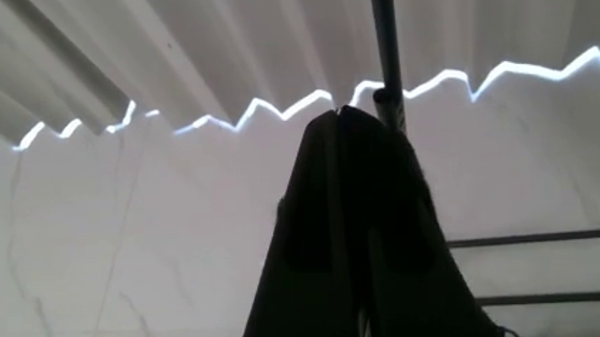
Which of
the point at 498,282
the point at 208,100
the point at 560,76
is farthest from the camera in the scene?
the point at 208,100

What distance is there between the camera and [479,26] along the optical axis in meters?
1.18

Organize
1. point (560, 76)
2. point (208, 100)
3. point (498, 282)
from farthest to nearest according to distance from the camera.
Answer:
point (208, 100), point (560, 76), point (498, 282)

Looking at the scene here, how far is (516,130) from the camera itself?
4.072 ft

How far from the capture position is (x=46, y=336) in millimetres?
1338

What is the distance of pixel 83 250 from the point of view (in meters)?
1.42

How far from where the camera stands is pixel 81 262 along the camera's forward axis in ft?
4.61

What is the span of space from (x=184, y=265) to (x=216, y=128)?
0.44 metres

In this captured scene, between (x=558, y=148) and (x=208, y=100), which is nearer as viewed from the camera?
(x=558, y=148)

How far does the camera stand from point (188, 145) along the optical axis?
58.35 inches

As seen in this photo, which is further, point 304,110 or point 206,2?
point 304,110

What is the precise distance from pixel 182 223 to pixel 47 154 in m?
0.62

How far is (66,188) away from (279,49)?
85.5cm

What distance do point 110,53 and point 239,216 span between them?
0.60 meters

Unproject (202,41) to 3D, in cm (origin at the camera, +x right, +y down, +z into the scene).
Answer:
(-27.2, -35.5, 127.3)

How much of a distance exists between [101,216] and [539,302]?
4.056 ft

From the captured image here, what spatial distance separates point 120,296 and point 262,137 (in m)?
0.61

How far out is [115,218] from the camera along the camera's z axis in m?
1.44

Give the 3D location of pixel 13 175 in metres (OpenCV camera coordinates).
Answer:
(-0.999, 0.024, 1.607)

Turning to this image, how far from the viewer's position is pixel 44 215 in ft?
4.96

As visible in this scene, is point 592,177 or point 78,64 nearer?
point 592,177

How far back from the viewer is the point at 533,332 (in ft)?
3.39

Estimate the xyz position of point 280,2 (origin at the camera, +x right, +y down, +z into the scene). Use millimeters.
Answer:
(-48, -424, 1149)
